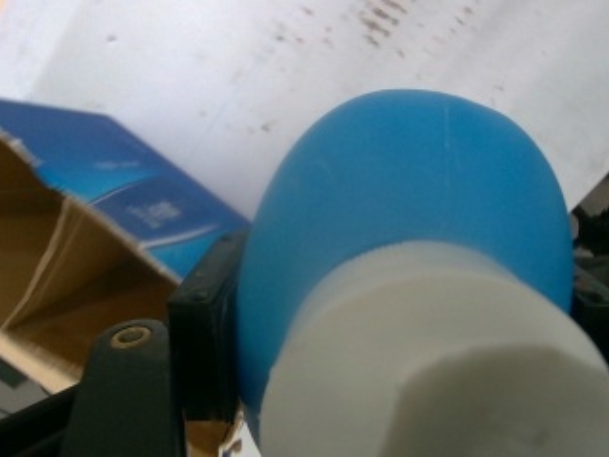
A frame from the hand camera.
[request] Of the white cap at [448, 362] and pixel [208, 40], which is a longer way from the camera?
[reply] Pixel [208, 40].
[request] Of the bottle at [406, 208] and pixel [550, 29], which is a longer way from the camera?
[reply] Pixel [550, 29].
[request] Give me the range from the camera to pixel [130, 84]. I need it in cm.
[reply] 38.1 cm.
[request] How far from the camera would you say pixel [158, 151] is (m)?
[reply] 0.391 m.
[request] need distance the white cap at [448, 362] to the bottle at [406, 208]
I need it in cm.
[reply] 3.5 cm.
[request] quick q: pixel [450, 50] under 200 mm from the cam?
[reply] No.
